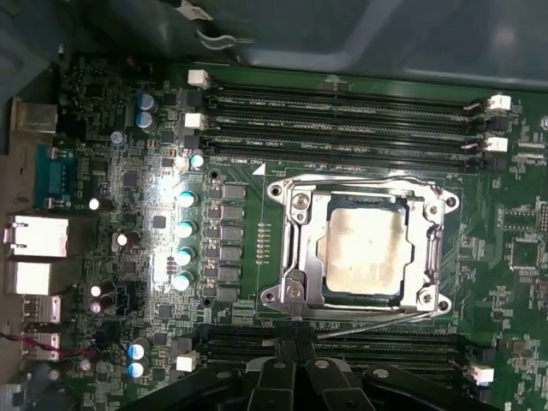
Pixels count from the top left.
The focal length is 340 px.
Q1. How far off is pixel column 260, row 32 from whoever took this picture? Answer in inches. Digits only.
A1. 5.9

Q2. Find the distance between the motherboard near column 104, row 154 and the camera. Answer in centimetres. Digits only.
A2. 17.4

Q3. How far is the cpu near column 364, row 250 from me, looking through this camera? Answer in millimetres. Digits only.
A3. 174

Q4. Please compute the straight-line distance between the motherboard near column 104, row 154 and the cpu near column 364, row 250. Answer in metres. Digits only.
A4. 0.143

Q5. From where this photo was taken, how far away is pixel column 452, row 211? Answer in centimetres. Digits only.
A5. 18.4

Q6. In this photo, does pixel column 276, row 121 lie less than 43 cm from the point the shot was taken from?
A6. yes

